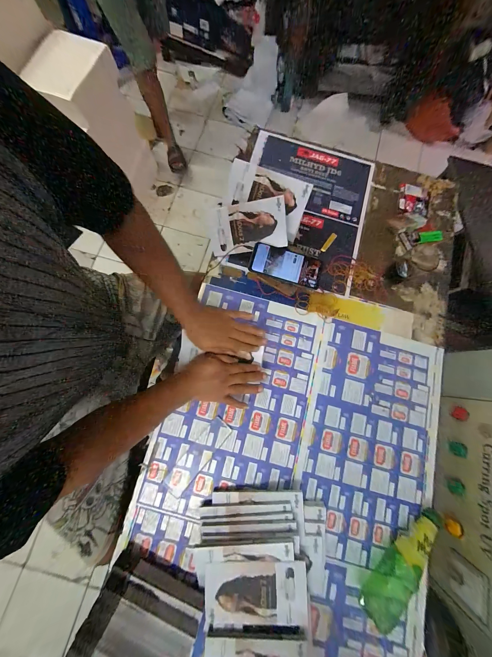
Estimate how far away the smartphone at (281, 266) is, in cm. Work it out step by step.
Opposite edges: (252, 256), (319, 274)
Actual size across the view ≈ 15.7 cm
Size in pixels = √((319 - 252)² + (274 - 256)²) = 69 px
Focal length ≈ 220 px
Depth = focal length · actual size / size in pixels = 220 · 15.7 / 69 = 50.1 cm
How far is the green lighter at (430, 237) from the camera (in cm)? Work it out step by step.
Opposite edges: (418, 238), (443, 236)
Actual size across the view ≈ 6.4 cm
Size in pixels = √((443 - 418)² + (238 - 236)²) = 25 px
Depth = focal length · actual size / size in pixels = 220 · 6.4 / 25 = 56.3 cm
